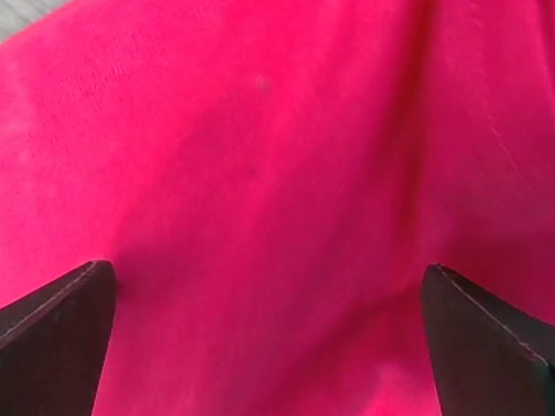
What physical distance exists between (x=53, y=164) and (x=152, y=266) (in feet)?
0.123

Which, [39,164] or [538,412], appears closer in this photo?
[538,412]

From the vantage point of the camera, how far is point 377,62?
14.0 centimetres

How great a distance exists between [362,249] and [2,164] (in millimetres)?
98

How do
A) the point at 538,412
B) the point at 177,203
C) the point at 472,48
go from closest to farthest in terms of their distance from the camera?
the point at 538,412
the point at 472,48
the point at 177,203

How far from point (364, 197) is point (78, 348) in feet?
0.245

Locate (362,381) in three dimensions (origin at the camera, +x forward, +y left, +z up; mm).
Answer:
(160, -22, -46)

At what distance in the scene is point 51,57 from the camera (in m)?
0.153

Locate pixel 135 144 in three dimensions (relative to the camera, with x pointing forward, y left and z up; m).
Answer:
(0.155, 0.037, 0.016)

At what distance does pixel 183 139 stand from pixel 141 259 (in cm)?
3.3

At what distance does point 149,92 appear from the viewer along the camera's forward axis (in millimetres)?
152

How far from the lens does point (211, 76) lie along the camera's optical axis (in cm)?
15.0

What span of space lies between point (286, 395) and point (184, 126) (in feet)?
0.246

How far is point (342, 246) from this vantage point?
0.501 feet

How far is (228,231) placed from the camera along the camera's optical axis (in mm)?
155

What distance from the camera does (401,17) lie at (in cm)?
13.8

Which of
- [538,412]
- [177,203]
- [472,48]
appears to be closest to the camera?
[538,412]

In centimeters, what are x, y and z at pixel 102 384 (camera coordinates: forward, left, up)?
(16.3, 4.7, -4.8)

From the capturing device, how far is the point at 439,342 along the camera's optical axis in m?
0.136

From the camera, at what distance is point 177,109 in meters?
0.152

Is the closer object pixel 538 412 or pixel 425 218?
pixel 538 412

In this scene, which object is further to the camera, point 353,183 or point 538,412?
point 353,183
